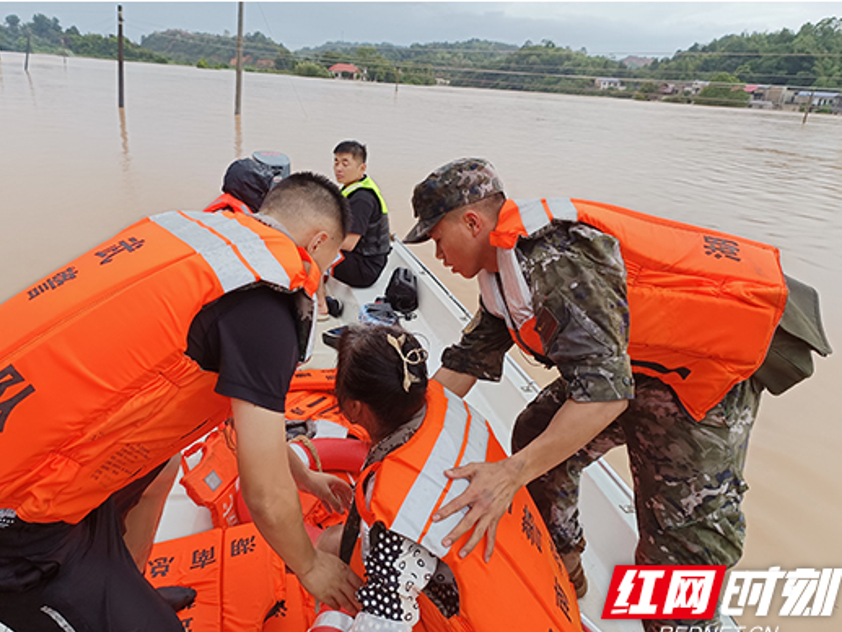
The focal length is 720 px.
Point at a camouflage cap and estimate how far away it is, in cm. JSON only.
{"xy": [450, 193], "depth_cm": 143.5}
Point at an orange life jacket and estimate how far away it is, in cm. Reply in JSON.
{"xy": [93, 365], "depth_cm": 106.6}
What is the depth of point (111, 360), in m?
1.070
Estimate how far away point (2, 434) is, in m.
1.057
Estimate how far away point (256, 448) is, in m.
1.119
